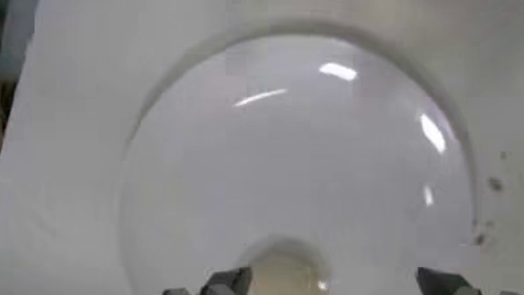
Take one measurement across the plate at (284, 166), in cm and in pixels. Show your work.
Physical span ~ 30.5 cm
Opposite edges: (124, 174), (469, 176)
Span in pixels = sqrt((469 - 124)**2 + (176 - 174)**2) = 345 px
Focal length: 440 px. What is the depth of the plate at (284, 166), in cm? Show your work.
Depth = focal length * physical span / span in pixels = 440 * 30.5 / 345 = 38.9 cm
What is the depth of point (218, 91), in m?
0.374
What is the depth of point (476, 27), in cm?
41.6
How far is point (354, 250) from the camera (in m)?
0.407
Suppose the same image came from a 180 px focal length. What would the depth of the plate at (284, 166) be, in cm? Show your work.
Depth = focal length * physical span / span in pixels = 180 * 30.5 / 345 = 15.9 cm
